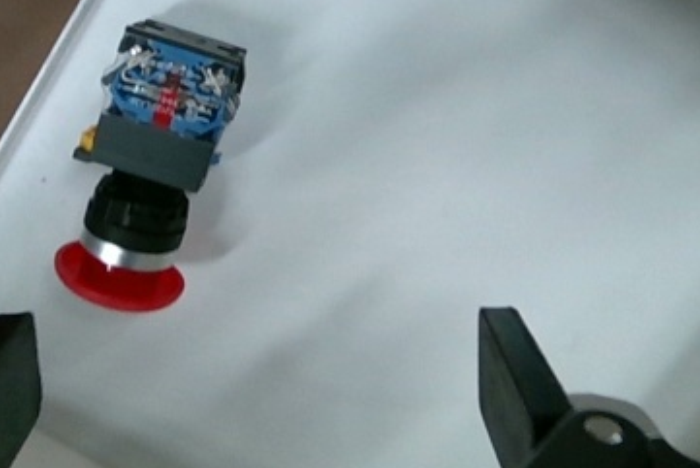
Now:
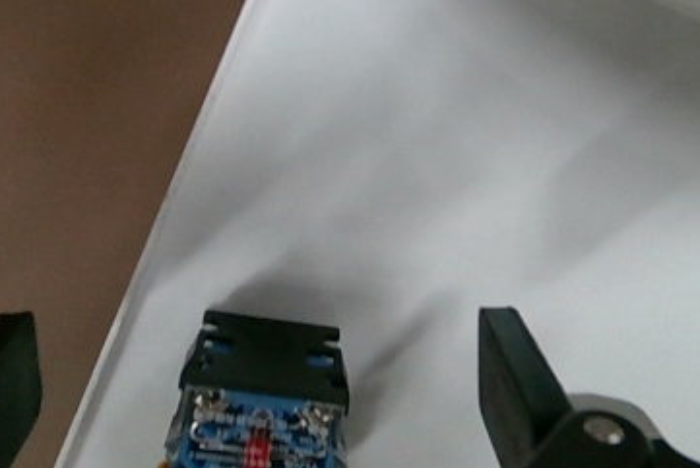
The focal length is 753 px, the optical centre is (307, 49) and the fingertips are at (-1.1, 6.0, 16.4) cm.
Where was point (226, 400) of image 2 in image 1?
[152, 49]
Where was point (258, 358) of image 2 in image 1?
[181, 38]
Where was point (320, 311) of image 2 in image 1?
[234, 33]
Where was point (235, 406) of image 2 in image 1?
[158, 56]
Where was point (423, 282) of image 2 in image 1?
[317, 23]
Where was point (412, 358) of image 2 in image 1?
[300, 79]
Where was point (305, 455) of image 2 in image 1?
[203, 101]
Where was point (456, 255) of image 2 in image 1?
[348, 14]
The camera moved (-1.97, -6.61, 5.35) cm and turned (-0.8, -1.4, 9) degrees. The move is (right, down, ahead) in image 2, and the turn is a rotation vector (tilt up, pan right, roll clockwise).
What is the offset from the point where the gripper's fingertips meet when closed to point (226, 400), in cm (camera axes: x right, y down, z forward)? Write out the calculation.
In image 1: (152, 49)
Lens distortion: small
Corrected for the turn = (152, 49) rotated by (0.8, 1.4, -9) degrees = (172, 61)
Parallax in y = 61 - 400 = -339 px
Pixels from centre = 61 - 49 = 12 px
Depth = (focal length · move down - pixels from centre · move ahead) / parallax = (753 · (-6.61) - 12 · 5.35) / (-339) = (-4977.33 - 64.2) / (-339) = -5041.53 / (-339) = 14.9 cm
Right of the camera = (x - centre x) · depth / focal length = (226 - 307) · 14.9 / 753 = -1.6 cm
Down from the camera = (y - centre y) · depth / focal length = (400 - 49) · 14.9 / 753 = 6.9 cm
From the fingertips = (right, down, depth) - fingertips = (-1.6, 6.9, 14.9) - (-1.1, 6.0, 16.4) = (-0.5, 0.9, -1.5) cm
Between the fingers? yes
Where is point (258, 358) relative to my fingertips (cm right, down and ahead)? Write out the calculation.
In image 1: (181, 38)
Lens distortion: small
Corrected for the turn = (181, 38) rotated by (0.8, 1.4, -9) degrees = (199, 46)
Parallax in y = 46 - 358 = -312 px
Pixels from centre = 46 - 49 = -3 px
Depth = (focal length · move down - pixels from centre · move ahead) / parallax = (753 · (-6.61) - (-3) · 5.35) / (-312) = (-4977.33 - (-16.05)) / (-312) = -4961.28 / (-312) = 15.9 cm
Right of the camera = (x - centre x) · depth / focal length = (258 - 307) · 15.9 / 753 = -1.0 cm
Down from the camera = (y - centre y) · depth / focal length = (358 - 49) · 15.9 / 753 = 6.5 cm
From the fingertips = (right, down, depth) - fingertips = (-1.0, 6.5, 15.9) - (-1.1, 6.0, 16.4) = (0.1, 0.5, -0.5) cm
Between the fingers? yes
